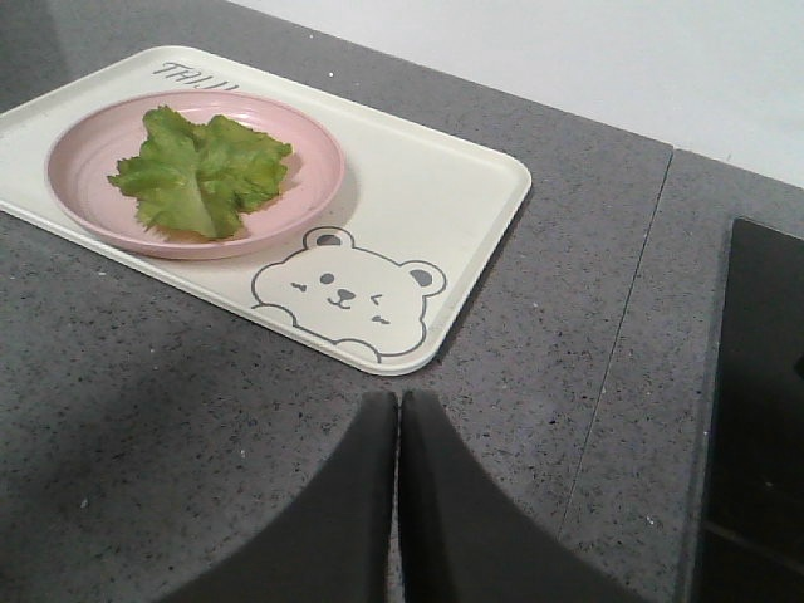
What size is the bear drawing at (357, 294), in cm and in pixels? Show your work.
Physical size: about 10.6 cm
Edges: (277, 262), (423, 321)
Size in the image = sqrt((423 - 277)^2 + (321 - 262)^2) = 157 px
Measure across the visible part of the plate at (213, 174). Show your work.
Physical size: about 19.6 cm
Edges: (48, 174), (343, 174)
Size in the image = 343 - 48 = 295 px
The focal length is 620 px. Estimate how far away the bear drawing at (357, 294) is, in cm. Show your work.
Depth = focal length * physical size / size in the image = 620 * 10.6 / 157 = 41.9 cm
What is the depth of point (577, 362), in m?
0.388
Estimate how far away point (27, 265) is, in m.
0.382
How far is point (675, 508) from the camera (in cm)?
32.1
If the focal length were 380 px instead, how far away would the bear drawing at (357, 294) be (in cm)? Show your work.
Depth = focal length * physical size / size in the image = 380 * 10.6 / 157 = 25.7 cm
